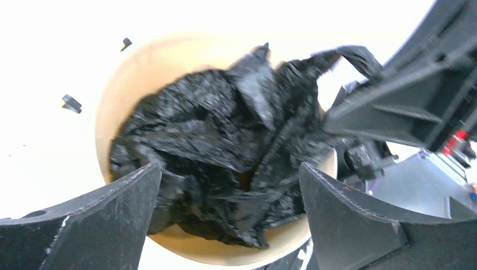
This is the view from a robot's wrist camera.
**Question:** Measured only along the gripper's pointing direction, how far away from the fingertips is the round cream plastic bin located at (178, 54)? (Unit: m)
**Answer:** 0.164 m in the pointing direction.

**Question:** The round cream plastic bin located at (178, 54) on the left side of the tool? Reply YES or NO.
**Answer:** YES

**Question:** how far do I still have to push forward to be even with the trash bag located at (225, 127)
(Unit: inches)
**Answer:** That'd be 4.3 in.

